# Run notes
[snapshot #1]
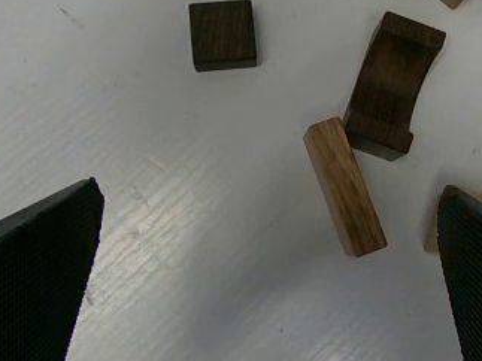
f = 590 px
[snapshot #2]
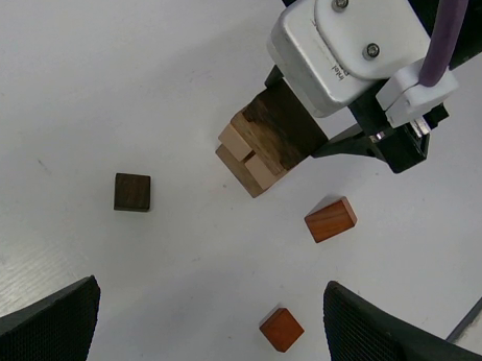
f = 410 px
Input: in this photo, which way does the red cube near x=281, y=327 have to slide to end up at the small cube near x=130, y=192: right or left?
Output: left
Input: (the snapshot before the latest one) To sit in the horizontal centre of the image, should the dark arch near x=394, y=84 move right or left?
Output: left
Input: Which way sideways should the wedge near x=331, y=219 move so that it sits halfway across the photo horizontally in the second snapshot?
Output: left
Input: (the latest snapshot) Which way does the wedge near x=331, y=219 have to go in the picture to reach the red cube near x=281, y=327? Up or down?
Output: down
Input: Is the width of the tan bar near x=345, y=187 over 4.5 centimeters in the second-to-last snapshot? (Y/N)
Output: N
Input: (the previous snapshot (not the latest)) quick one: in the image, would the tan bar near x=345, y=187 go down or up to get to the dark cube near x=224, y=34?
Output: up
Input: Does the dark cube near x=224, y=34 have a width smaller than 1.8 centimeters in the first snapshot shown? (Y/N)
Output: N
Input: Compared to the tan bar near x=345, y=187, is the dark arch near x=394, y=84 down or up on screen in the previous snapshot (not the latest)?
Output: up
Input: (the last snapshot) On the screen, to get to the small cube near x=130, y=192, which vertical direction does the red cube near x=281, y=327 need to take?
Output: up
